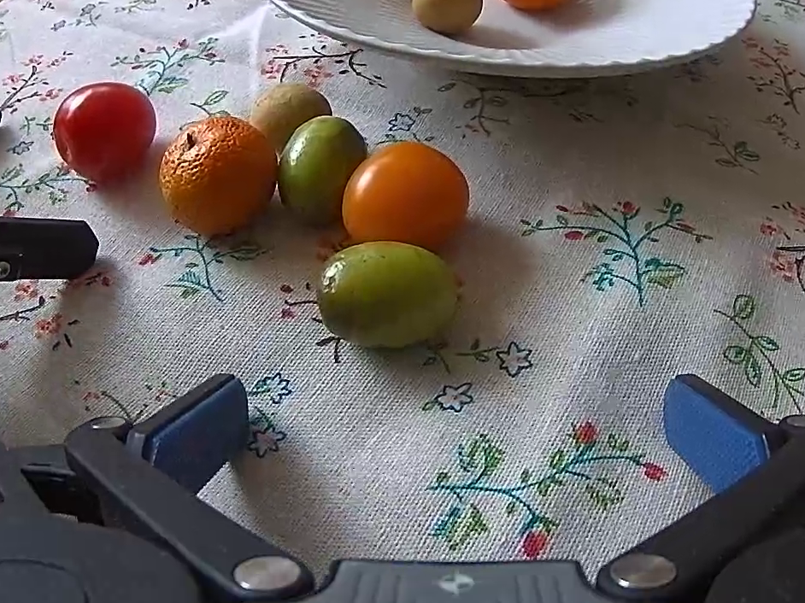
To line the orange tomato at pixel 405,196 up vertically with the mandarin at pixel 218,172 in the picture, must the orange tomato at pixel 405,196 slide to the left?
yes
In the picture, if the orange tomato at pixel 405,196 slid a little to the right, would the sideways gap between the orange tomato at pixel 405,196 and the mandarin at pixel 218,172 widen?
yes
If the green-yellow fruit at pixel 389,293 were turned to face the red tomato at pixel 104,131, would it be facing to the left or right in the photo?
left
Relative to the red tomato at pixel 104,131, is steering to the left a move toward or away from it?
toward
